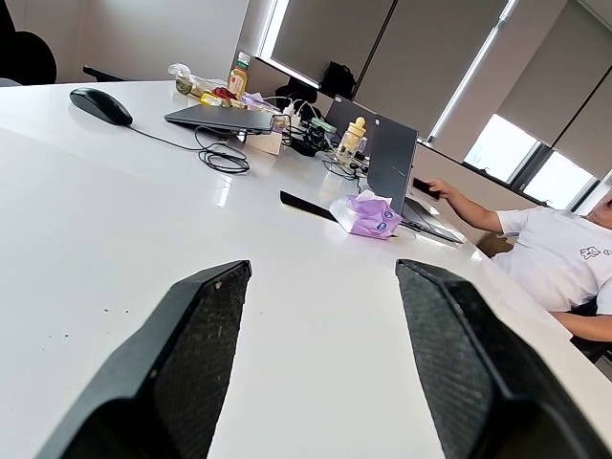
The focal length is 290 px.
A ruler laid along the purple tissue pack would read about 5.9 inches.
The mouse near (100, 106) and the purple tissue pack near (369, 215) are 20.6 inches apart.
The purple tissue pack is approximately 3.7 inches in width.
